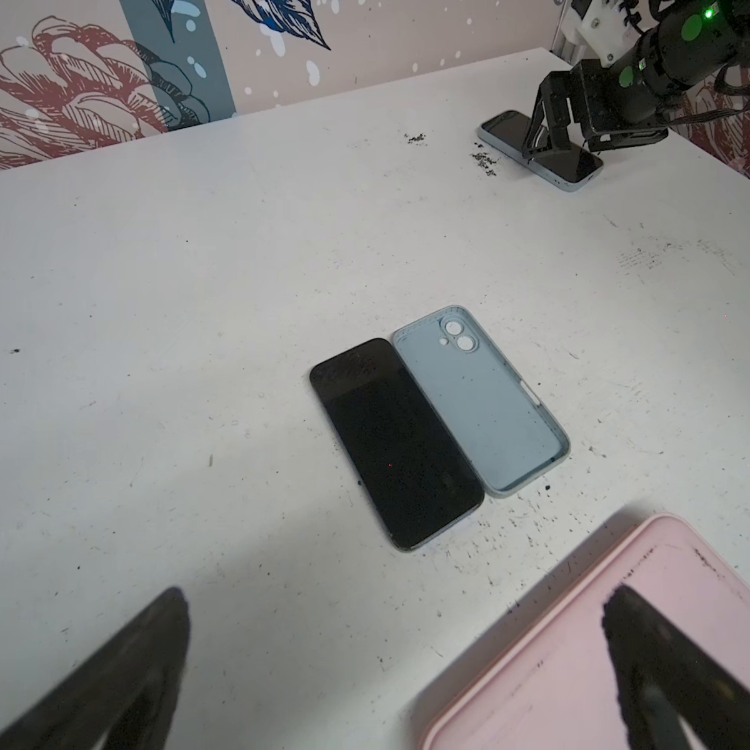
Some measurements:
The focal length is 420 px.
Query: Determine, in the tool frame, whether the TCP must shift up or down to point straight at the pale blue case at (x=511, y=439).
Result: down
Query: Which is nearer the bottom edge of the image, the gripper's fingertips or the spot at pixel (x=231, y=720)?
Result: The spot at pixel (x=231, y=720)
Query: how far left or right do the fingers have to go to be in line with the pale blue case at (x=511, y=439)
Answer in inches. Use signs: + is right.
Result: 4
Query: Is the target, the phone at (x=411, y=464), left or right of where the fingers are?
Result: right
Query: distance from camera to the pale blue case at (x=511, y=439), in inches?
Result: 12
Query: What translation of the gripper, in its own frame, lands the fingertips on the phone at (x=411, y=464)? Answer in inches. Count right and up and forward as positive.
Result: [1, -4, 7]
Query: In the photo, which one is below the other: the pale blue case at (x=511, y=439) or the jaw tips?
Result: The jaw tips
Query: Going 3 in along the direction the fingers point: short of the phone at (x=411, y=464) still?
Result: Yes
